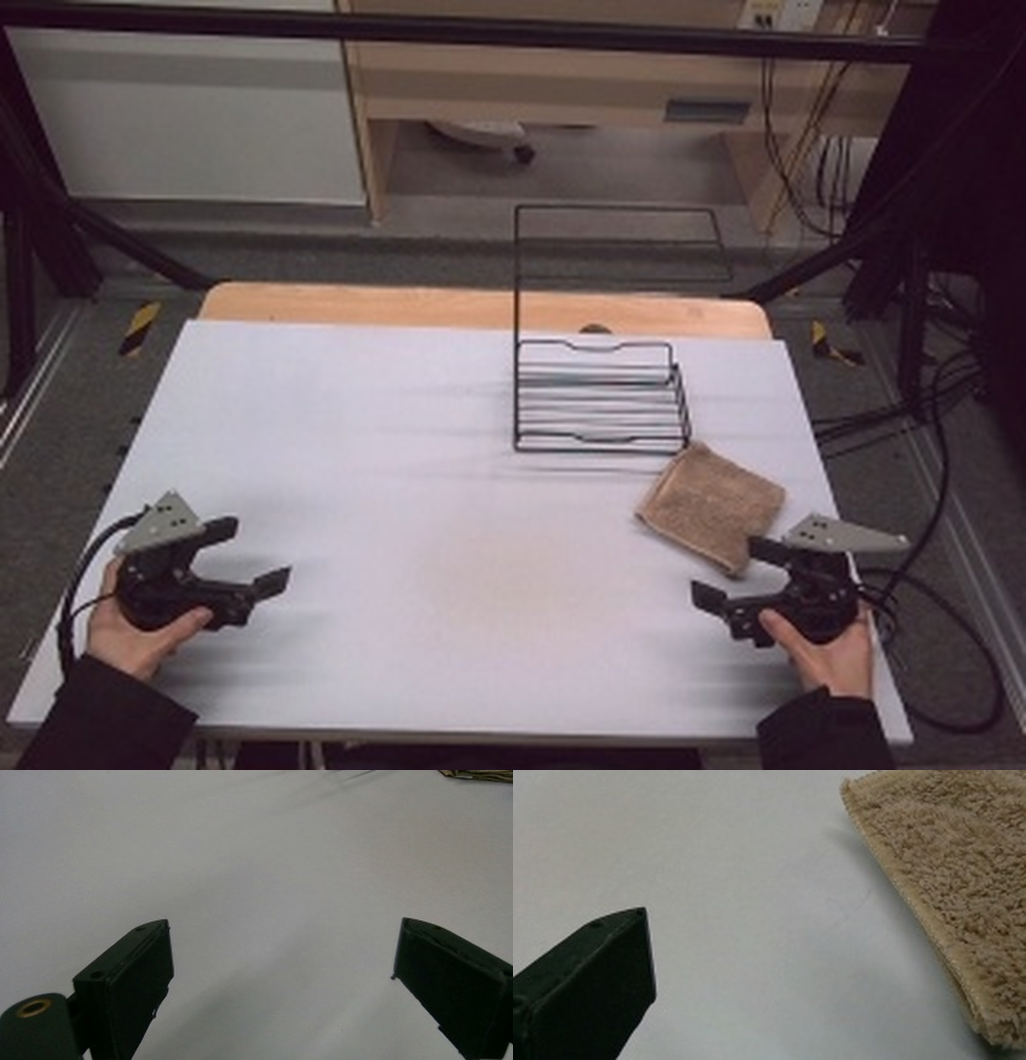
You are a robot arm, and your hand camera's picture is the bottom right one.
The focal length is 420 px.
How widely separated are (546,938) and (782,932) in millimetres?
122

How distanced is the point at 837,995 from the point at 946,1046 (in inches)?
1.55

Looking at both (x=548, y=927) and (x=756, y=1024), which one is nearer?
(x=756, y=1024)

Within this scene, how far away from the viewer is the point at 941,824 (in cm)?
15.8

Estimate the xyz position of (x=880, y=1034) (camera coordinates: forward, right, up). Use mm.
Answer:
(136, 37, -39)

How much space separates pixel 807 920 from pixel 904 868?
0.044 metres

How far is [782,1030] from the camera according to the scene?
14.8 centimetres

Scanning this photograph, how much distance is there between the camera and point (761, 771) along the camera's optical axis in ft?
0.791

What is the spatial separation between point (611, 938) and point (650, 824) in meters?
0.180

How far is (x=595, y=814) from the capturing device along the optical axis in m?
0.267

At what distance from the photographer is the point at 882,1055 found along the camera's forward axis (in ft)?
0.432

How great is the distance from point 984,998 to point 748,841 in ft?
0.433

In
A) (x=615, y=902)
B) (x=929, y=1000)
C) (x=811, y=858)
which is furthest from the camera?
(x=615, y=902)

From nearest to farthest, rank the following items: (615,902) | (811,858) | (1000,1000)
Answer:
(1000,1000)
(811,858)
(615,902)

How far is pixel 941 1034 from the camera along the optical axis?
0.423ft

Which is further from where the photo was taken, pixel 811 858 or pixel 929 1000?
pixel 811 858

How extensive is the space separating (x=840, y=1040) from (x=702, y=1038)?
0.166 feet

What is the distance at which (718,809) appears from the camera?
0.232 meters

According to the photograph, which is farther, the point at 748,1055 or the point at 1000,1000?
the point at 748,1055

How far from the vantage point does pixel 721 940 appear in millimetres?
179

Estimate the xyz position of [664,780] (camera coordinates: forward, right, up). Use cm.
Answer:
(26.6, -6.6, 8.5)

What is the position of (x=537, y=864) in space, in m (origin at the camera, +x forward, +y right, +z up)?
(0.255, -0.134, 0.030)

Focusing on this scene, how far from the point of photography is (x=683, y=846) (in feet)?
0.730
